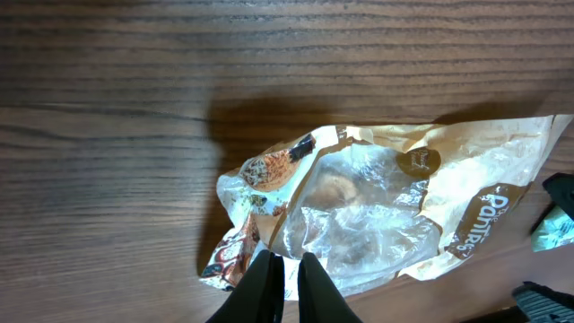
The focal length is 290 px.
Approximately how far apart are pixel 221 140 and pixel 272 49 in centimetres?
4.8

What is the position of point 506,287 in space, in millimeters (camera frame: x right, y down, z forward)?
(337, 194, 445)

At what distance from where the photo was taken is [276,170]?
0.129 m

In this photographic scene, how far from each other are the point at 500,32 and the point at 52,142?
0.721ft

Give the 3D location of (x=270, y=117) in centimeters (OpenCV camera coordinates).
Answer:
(-0.8, -2.1, 14.1)

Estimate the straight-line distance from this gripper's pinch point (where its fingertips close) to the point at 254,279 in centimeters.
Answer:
2.4

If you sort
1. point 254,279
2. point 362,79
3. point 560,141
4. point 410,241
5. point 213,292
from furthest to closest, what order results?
point 560,141, point 213,292, point 410,241, point 362,79, point 254,279

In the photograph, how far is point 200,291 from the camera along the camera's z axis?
0.207m

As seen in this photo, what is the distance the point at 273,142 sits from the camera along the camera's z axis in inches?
5.90

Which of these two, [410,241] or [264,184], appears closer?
[264,184]

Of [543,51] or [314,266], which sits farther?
[543,51]

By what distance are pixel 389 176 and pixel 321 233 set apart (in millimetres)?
48

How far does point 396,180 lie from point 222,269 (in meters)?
0.111

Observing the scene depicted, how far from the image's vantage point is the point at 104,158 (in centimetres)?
12.7

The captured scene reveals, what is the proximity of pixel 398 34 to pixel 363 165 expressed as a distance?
2.54 inches

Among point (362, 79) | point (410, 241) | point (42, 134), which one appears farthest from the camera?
point (410, 241)

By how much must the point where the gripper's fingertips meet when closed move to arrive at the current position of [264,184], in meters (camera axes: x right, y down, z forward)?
(-0.009, -0.024, 0.034)

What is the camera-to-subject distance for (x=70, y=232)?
0.472ft

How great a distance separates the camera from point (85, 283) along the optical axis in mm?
168

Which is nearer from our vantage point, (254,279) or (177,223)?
(254,279)

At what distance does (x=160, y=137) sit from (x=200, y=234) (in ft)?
0.228

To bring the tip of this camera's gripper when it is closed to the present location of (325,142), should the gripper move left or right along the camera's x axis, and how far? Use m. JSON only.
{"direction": "right", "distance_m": 0.019}

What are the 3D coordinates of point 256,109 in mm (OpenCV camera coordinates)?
(-15, -25, 136)

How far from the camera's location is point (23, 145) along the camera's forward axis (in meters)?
0.114

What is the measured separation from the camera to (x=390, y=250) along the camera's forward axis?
6.61 inches

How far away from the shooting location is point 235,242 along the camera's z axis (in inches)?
6.11

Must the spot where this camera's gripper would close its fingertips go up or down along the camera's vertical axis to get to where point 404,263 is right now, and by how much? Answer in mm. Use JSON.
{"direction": "down", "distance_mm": 27}
